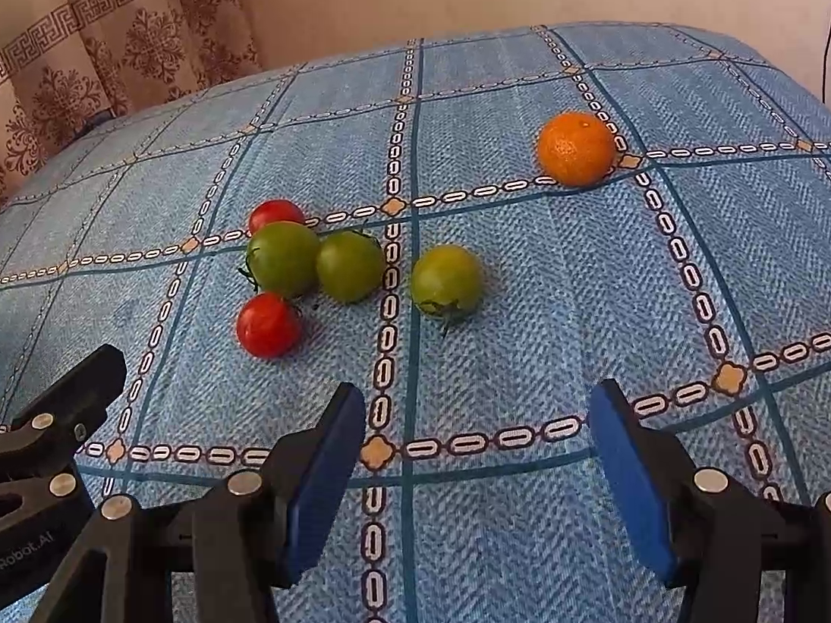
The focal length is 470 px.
### Tell me how far it is between the orange seen at [576, 148] and the blue checked bedspread seen at [823, 240]. In mm, please. Number only.
132

### The lone green tomato seen at [445, 280]: how wide (mm)? Number only.
29

### How far do you reckon the red tomato seen at [268, 325] is from the lone green tomato seen at [445, 280] (mm)? Number only.
72

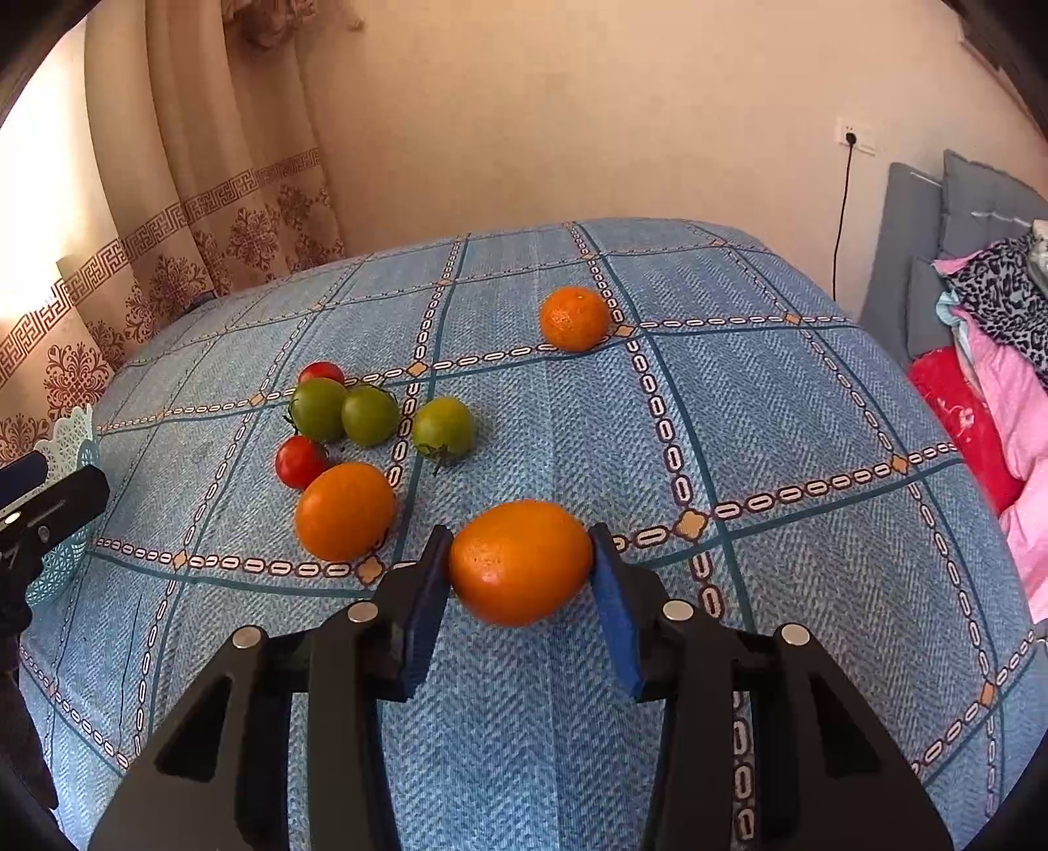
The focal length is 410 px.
### Tell me how far it is between the mandarin seen at [575, 317] and the blue checked bedspread seen at [754, 406]. In mm, please. Number only.
103

### The mandarin seen at [575, 317]: how wide (mm)? Number only.
40

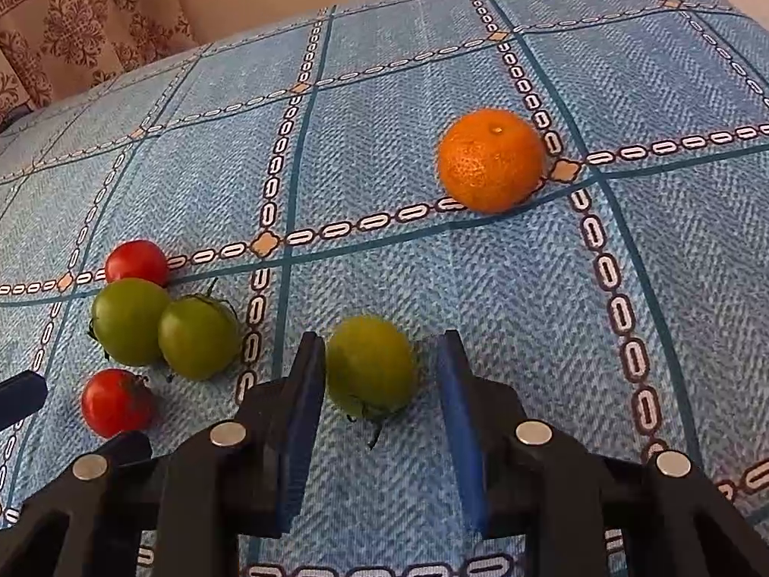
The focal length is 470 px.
### Tell me how far it is between the lone green tomato seen at [370, 365] and the orange seen at [491, 168]. In mm, please. Number only.
79

### The orange seen at [491, 168]: how wide (mm)? Number only.
40

